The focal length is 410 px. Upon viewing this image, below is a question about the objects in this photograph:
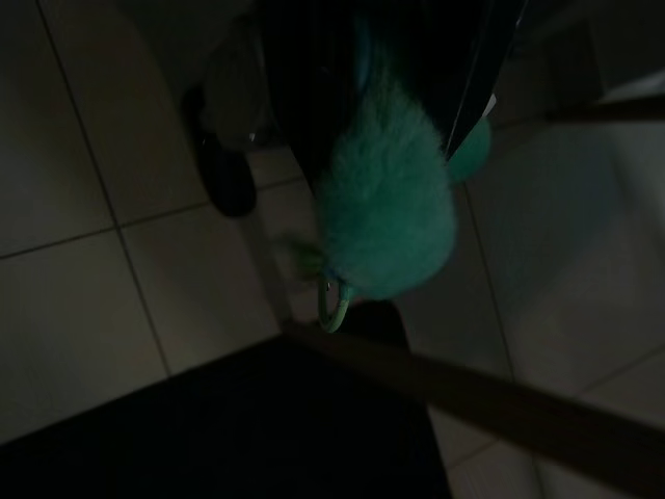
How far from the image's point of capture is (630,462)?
0.248 meters

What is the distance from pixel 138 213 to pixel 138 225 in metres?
0.016

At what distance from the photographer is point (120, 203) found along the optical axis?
22.54 inches

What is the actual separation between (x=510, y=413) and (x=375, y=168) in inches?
12.15

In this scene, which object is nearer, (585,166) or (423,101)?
(423,101)

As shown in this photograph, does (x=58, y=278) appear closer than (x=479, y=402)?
No

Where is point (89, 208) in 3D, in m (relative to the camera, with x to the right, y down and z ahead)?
(-0.334, -0.067, 0.561)

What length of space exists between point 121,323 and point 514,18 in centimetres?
62.4

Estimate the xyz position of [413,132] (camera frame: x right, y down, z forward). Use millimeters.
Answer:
(13, -21, 69)

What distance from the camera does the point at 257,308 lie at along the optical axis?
638mm

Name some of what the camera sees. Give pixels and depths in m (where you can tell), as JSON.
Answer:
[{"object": "small green ring", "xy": [334, 307]}, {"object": "fluffy teal keychain pompom", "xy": [387, 213], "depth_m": 0.074}]

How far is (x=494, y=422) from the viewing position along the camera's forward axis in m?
0.323

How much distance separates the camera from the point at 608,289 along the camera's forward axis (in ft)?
2.881

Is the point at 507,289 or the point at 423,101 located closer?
the point at 423,101

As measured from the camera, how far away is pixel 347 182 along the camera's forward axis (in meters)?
0.072

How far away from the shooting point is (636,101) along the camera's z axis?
2.239 ft

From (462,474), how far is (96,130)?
84.3 centimetres

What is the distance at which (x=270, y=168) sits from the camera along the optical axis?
63.8cm
